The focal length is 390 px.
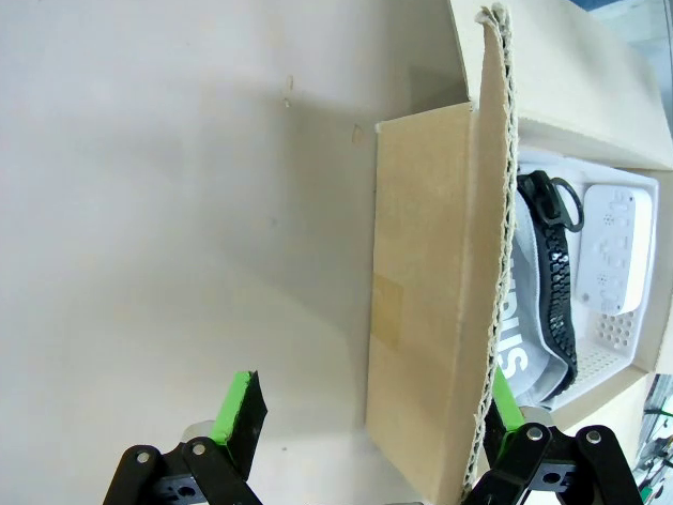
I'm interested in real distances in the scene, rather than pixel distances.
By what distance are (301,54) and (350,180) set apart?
0.094 m

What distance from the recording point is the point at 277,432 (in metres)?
0.278

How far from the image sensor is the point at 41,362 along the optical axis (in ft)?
0.659

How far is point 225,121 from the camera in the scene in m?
0.226

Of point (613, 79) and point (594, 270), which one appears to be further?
point (594, 270)

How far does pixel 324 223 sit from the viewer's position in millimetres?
264

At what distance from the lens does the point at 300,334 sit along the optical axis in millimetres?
271

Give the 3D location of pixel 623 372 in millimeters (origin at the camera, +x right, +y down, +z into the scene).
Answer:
(346, 143, 362)

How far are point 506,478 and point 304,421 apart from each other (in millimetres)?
232

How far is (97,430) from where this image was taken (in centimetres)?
22.3

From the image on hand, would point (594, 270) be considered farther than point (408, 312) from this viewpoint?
Yes

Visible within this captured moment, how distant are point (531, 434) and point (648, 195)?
0.395m

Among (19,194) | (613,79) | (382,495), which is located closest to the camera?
(19,194)

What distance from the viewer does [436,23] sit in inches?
10.62

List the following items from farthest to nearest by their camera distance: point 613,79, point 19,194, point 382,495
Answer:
1. point 382,495
2. point 613,79
3. point 19,194

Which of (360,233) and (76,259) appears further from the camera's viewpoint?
(360,233)

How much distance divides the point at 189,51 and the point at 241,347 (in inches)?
7.78

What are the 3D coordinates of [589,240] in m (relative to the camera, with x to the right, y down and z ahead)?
(0.273, -0.014, 0.359)

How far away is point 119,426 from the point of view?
229mm

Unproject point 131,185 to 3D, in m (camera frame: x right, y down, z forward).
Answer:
(-0.124, -0.041, 0.211)

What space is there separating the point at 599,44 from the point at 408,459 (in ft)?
1.194

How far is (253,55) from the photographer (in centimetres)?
22.4

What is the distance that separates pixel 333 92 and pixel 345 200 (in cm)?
7.5
